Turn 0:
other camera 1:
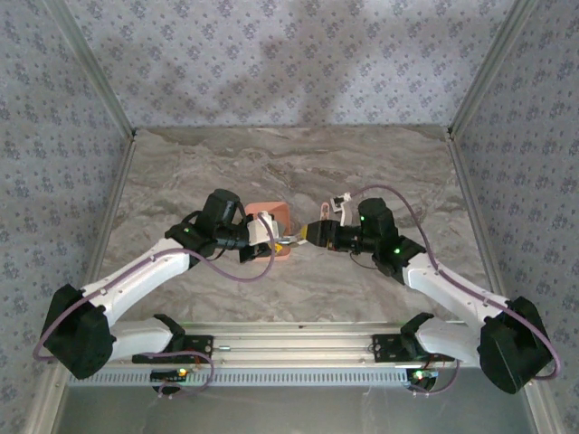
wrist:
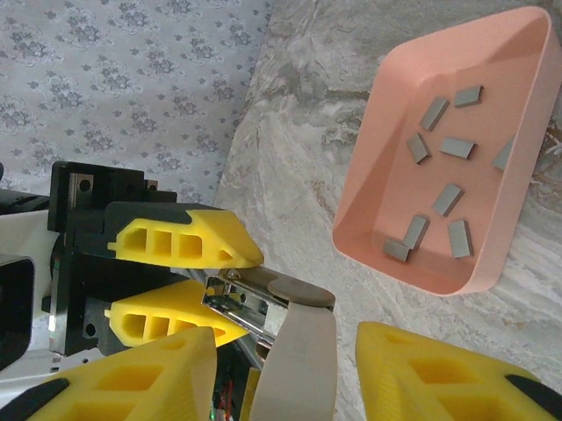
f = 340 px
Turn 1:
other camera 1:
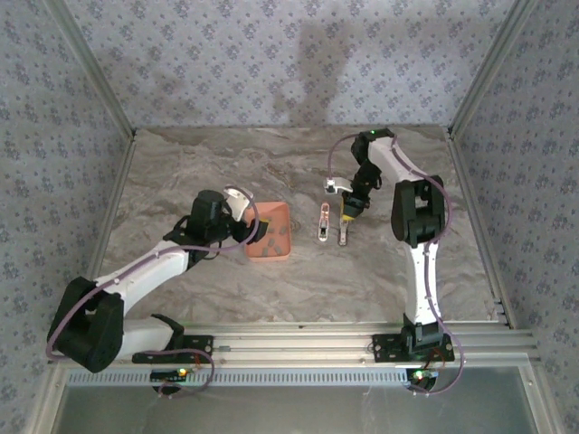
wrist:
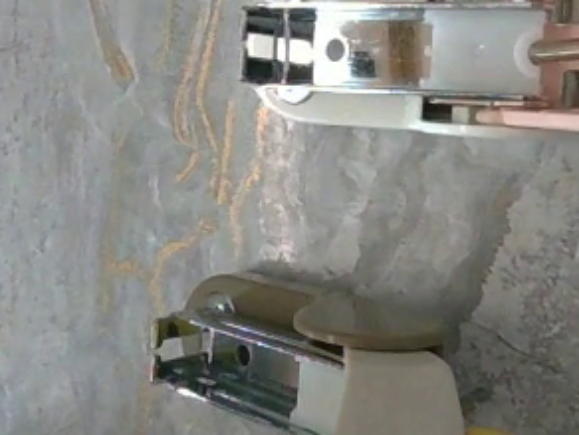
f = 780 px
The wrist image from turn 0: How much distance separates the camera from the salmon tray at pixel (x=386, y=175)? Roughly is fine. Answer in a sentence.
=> The photo places the salmon tray at pixel (x=386, y=175) at a depth of 31 cm.
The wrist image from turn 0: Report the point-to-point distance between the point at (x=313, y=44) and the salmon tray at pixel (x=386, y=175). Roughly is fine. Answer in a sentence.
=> The actual distance between the point at (x=313, y=44) and the salmon tray at pixel (x=386, y=175) is close to 28 cm.
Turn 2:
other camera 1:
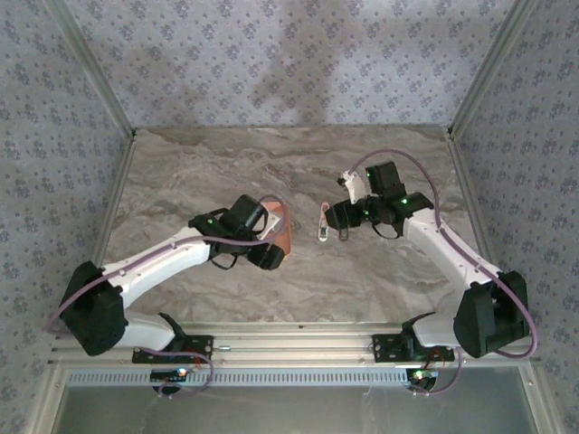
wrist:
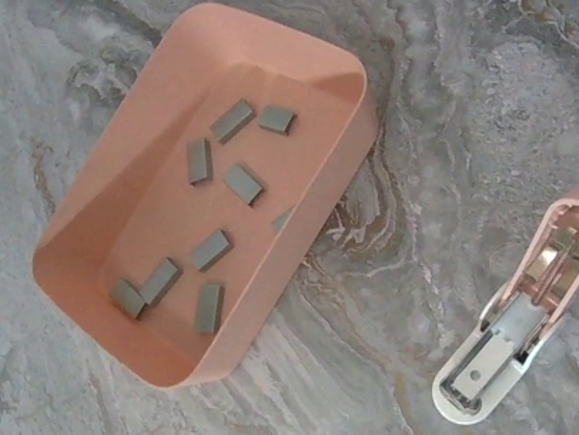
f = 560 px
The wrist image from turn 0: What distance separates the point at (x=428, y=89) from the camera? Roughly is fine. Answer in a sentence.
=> In camera coordinates, the point at (x=428, y=89) has a depth of 30 cm.
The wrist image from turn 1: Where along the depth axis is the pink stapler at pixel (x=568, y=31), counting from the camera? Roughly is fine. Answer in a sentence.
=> The camera sees the pink stapler at pixel (x=568, y=31) at a depth of 10 cm.
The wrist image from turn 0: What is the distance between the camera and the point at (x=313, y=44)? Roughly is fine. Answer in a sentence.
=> From the lens, the point at (x=313, y=44) is about 49 cm away.
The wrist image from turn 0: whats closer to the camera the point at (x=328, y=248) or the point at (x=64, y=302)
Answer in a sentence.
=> Of the two, the point at (x=328, y=248) and the point at (x=64, y=302), the one nearest the camera is the point at (x=64, y=302).
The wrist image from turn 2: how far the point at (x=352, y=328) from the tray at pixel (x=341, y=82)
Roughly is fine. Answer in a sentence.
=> The actual distance between the point at (x=352, y=328) and the tray at pixel (x=341, y=82) is close to 13 cm.
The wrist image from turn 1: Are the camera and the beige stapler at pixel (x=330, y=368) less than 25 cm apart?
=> yes
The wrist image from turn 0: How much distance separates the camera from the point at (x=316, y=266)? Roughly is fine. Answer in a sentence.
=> The depth of the point at (x=316, y=266) is 38 cm.
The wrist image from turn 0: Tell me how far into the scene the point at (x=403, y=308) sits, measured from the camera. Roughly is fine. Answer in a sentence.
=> The range from the camera to the point at (x=403, y=308) is 28 cm.
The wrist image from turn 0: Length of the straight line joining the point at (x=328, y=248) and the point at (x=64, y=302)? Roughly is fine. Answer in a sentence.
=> Measured point to point, the point at (x=328, y=248) and the point at (x=64, y=302) are 26 cm apart.
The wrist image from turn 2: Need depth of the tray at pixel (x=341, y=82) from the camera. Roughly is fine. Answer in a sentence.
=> The camera sees the tray at pixel (x=341, y=82) at a depth of 29 cm.
